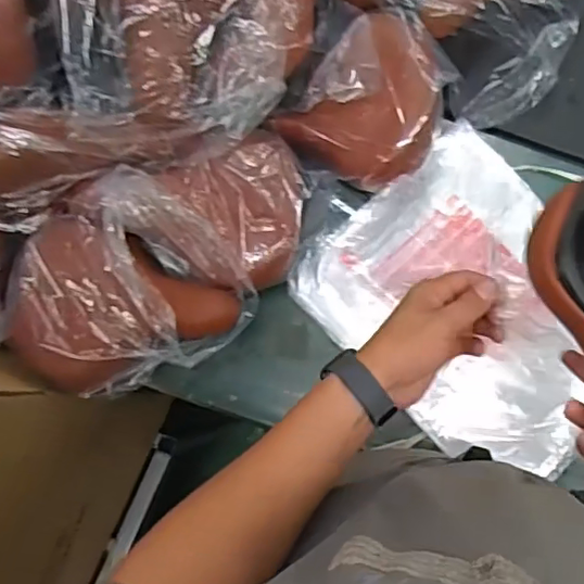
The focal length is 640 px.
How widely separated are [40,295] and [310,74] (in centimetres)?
37.9

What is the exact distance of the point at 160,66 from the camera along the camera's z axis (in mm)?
618

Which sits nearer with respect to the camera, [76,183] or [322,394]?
[322,394]

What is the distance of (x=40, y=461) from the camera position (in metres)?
0.83

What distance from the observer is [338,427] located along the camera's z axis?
47.6 cm

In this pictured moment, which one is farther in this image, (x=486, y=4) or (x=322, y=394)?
(x=486, y=4)

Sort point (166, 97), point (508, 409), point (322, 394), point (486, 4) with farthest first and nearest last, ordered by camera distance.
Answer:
point (508, 409), point (486, 4), point (166, 97), point (322, 394)

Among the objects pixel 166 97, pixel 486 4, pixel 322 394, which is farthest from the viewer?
pixel 486 4

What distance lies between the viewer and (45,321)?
748 mm

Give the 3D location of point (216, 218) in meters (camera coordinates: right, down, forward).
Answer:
(-0.078, -0.079, 0.746)

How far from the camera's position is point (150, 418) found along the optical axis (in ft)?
3.60

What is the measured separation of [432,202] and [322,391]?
1.321ft

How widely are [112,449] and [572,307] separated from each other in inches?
29.94

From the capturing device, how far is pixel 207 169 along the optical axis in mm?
754

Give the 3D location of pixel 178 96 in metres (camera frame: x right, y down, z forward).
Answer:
(-0.095, -0.171, 0.610)

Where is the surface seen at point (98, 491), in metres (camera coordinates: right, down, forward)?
(-0.281, 0.300, 0.994)

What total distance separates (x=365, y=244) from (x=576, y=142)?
0.29m

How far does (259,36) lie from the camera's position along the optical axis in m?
0.66

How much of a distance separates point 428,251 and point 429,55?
0.23 metres

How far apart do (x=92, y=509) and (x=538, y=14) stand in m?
0.91

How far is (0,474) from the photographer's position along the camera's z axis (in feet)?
2.47

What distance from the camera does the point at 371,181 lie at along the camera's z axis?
0.74 metres
